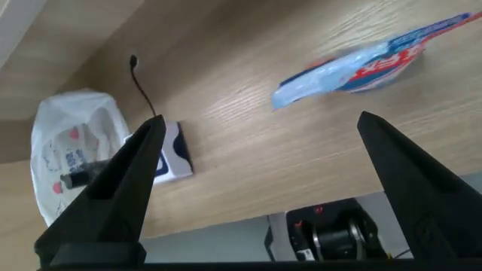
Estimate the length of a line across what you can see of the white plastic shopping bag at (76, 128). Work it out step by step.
True size ≈ 22.1 cm
Opposite edges: (32, 178), (107, 95)
Apparent size = √((107 − 32)² + (178 − 95)²) = 112 px
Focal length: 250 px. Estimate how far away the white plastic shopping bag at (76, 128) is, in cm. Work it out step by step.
Distance = focal length × true size / apparent size = 250 × 22.1 / 112 = 49.3 cm
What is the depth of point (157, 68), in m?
0.485
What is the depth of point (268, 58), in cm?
36.9
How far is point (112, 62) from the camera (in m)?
0.556
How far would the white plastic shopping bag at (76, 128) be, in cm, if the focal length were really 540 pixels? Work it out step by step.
Distance = focal length × true size / apparent size = 540 × 22.1 / 112 = 106.6 cm
